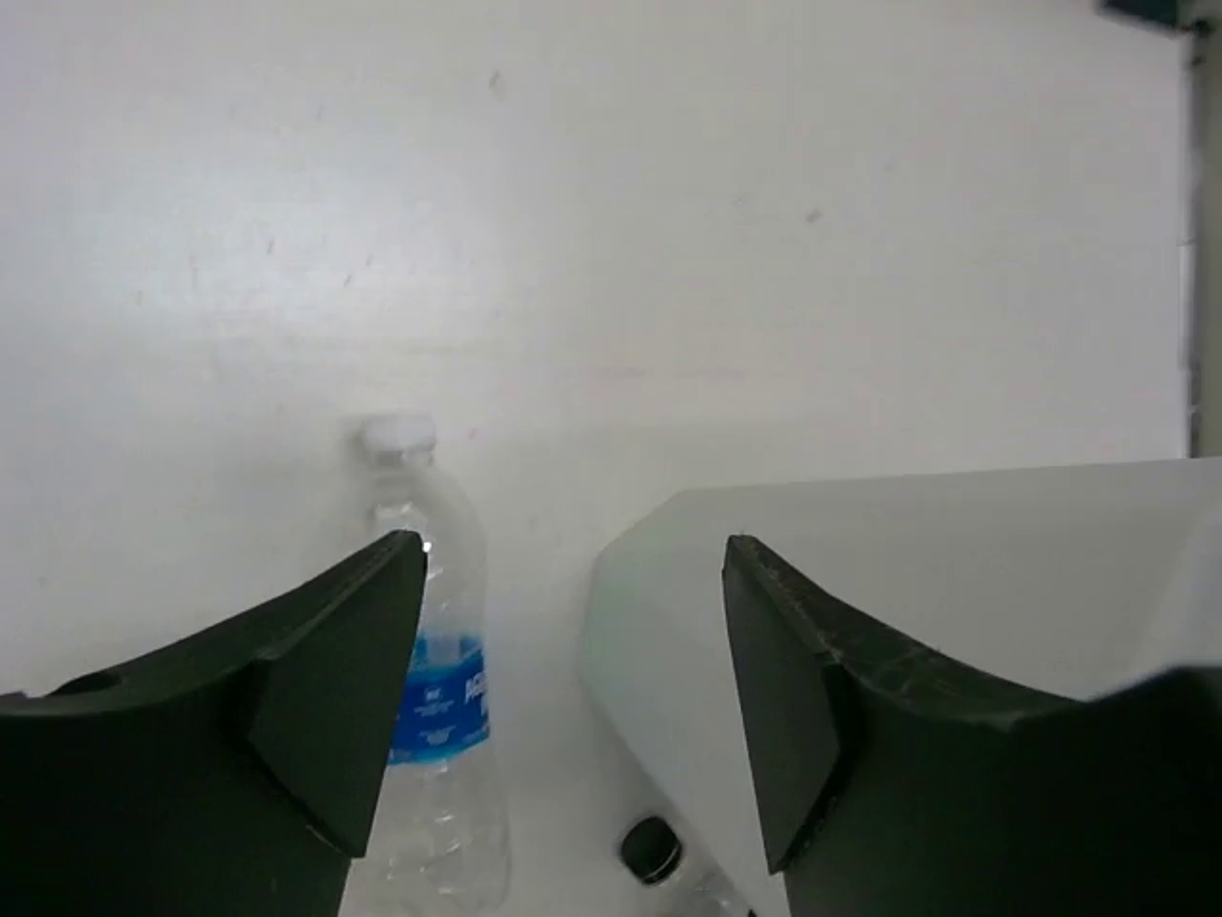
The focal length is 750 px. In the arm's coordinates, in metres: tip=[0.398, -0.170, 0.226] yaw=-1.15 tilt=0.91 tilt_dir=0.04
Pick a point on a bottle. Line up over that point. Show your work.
Bottle: pixel (434, 860)
Spot straight below the gripper: (382, 476)
Gap right in the picture ≈ 0.021 m
Gap up in the picture ≈ -0.197 m
Picture right, in the arm's axes = (cos(yaw), sin(yaw)) = (cos(-1.15), sin(-1.15)) = (0.408, -0.913)
Picture up, in the arm's axes = (-sin(yaw), cos(yaw)) = (0.913, 0.408)
Move = gap right × picture right + gap up × picture up = 0.021 × (0.408, -0.913) + (-0.197) × (0.913, 0.408) = (-0.171, -0.100) m
Target = tip + move = (0.398, -0.170) + (-0.171, -0.100) = (0.227, -0.270) m
Distance to move = √((-0.171)² + (-0.100)²) = 0.198 m
Lined up before moving (within 0.02 m)? 0.198 ≥ 0.02, so no
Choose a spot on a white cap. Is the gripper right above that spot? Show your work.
White cap: pixel (392, 430)
Spot straight below the gripper: (382, 476)
Gap right in the picture ≈ 0.005 m
Gap up in the picture ≈ 0.021 m
Picture right, in the arm's axes = (cos(yaw), sin(yaw)) = (cos(-1.15), sin(-1.15)) = (0.408, -0.913)
Picture up, in the arm's axes = (-sin(yaw), cos(yaw)) = (0.913, 0.408)
Move = gap right × picture right + gap up × picture up = 0.005 × (0.408, -0.913) + 0.021 × (0.913, 0.408) = (0.021, 0.004) m
Target = tip + move = (0.398, -0.170) + (0.021, 0.004) = (0.419, -0.166) m
Distance to move = √(0.021² + 0.004²) = 0.021 m
Lined up (within 0.02 m)? 0.021 ≥ 0.02, so no
